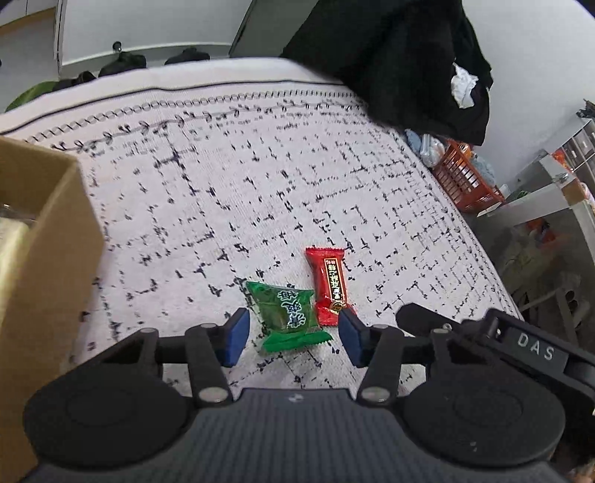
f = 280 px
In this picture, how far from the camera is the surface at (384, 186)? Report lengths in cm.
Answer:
Approximately 32.4 centimetres.
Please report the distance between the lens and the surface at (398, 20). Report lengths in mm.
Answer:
Approximately 293 millimetres.
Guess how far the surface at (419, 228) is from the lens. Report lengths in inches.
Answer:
Approximately 12.7 inches.
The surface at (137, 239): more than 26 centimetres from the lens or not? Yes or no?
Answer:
No.
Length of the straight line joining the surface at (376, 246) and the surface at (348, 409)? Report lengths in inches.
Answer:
Approximately 9.1 inches.
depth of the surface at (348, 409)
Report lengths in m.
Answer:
Approximately 0.055 metres.
